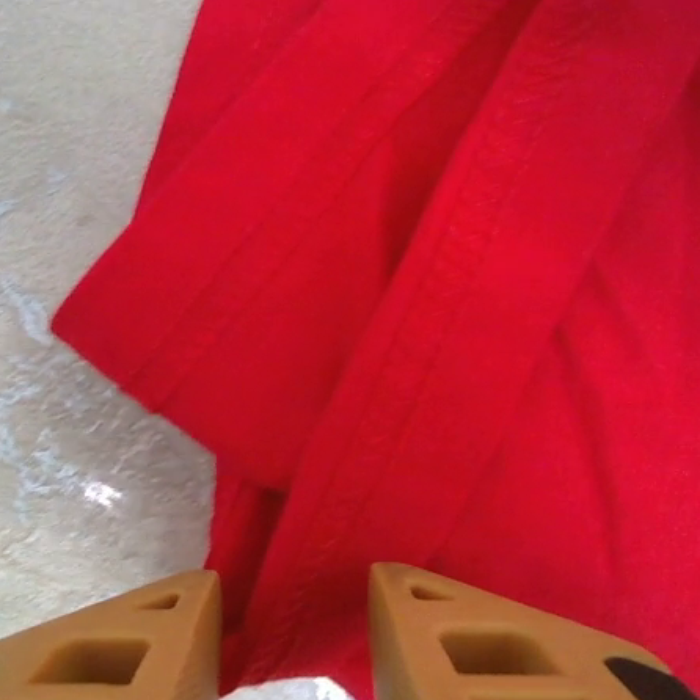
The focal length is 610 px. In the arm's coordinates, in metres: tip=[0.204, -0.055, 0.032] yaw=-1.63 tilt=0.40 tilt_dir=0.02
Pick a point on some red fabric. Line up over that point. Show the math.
Red fabric: pixel (451, 266)
Where the gripper would land: (291, 579)
Offset right in the image ≈ 0.025 m
Offset up in the image ≈ 0.051 m
Image right, in the arm's axes = (cos(yaw), sin(yaw)) = (cos(-1.63), sin(-1.63)) = (-0.059, -0.998)
Image up, in the arm's axes = (-sin(yaw), cos(yaw)) = (0.998, -0.059)
Move = offset right * image right + offset up * image up = 0.025 * (-0.059, -0.998) + 0.051 * (0.998, -0.059) = (0.049, -0.028) m
Target = tip + move = (0.204, -0.055) + (0.049, -0.028) = (0.253, -0.083) m
Distance to move = sqrt(0.049^2 + (-0.028)^2) = 0.056 m
Lined up before the move (within 0.02 m)? 0.056 >= 0.02, so no
